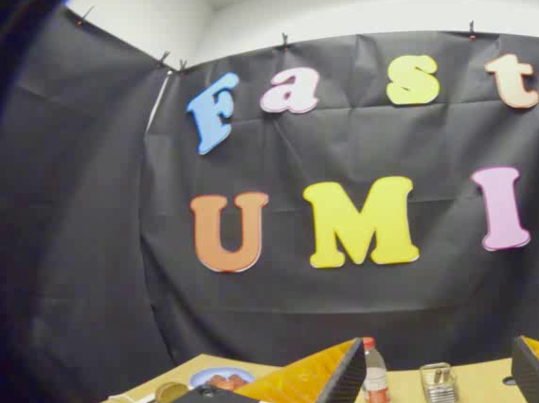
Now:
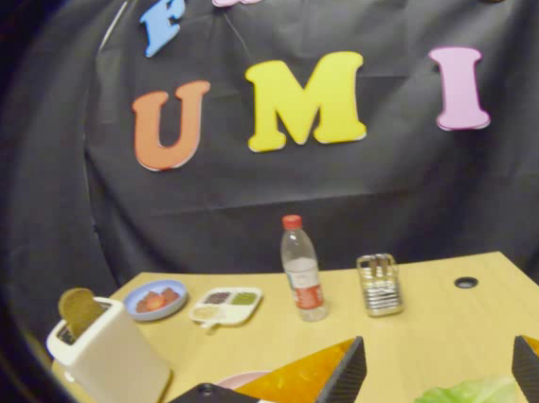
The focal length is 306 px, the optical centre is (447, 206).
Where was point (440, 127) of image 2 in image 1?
[486, 248]
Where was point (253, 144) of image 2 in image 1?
[314, 260]
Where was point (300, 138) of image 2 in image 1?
[358, 258]
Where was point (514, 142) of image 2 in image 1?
out of view
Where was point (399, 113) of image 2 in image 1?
[448, 236]
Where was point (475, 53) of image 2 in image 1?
[513, 172]
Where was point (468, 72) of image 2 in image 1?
[508, 192]
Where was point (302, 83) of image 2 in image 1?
[358, 207]
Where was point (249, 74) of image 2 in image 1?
[307, 193]
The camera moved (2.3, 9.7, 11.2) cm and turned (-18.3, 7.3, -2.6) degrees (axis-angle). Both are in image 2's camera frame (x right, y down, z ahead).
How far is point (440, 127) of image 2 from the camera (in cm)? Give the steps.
Match in image 1: (486, 248)
Lens distortion: too large to triangulate
Depth ≈ 88.0 cm
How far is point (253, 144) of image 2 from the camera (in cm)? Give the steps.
Match in image 1: (314, 260)
Lens distortion: too large to triangulate
Depth ≈ 75.8 cm
